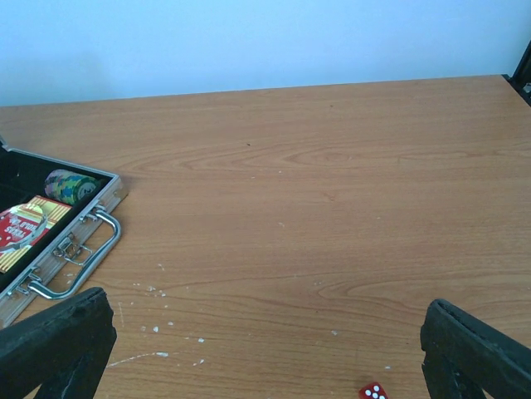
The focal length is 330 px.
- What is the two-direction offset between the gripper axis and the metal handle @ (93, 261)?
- Left: 19 cm, down: 15 cm.
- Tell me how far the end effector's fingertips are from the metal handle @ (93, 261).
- 31 cm.
